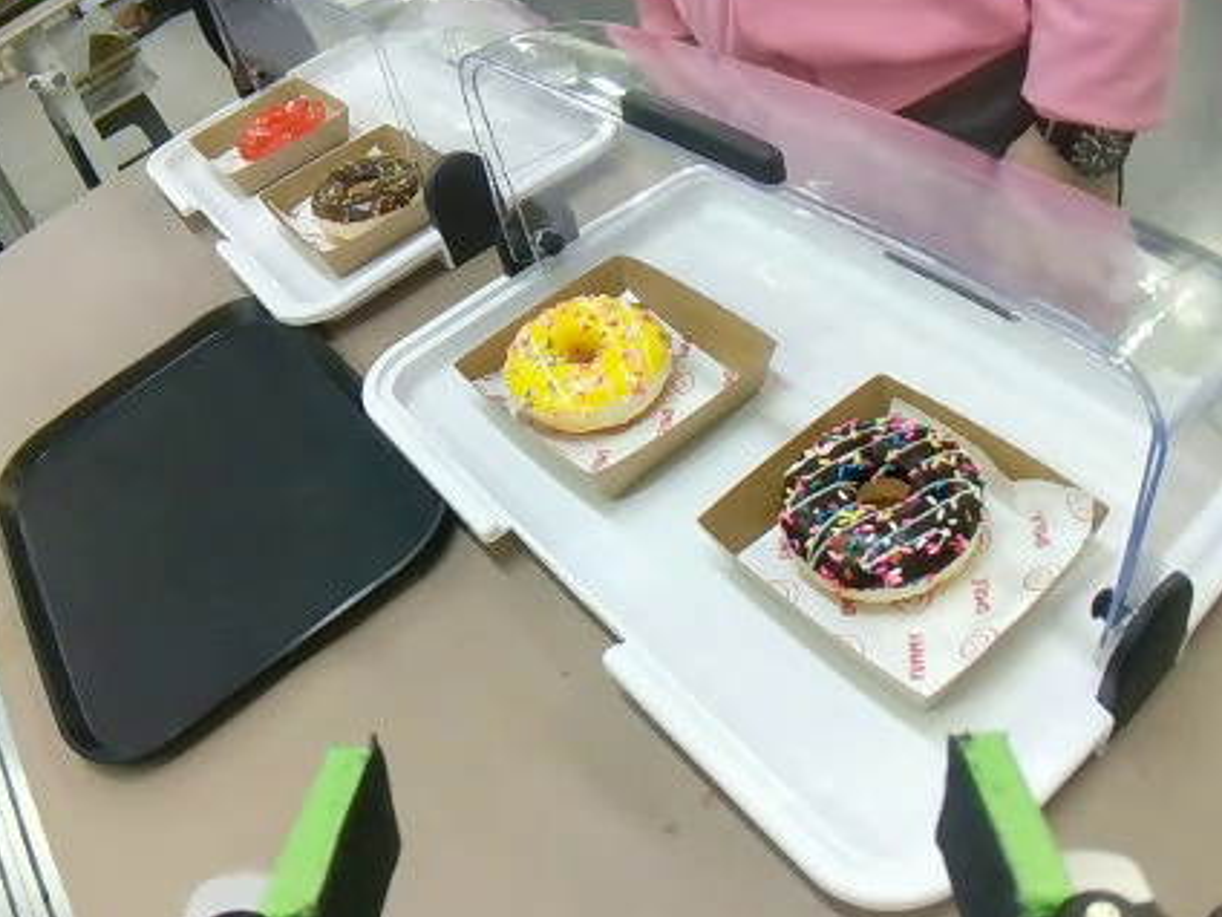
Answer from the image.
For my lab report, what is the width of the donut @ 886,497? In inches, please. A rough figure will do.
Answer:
4 inches
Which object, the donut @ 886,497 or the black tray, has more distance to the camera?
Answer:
The black tray
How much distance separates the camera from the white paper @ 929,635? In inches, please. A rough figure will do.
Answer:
17 inches
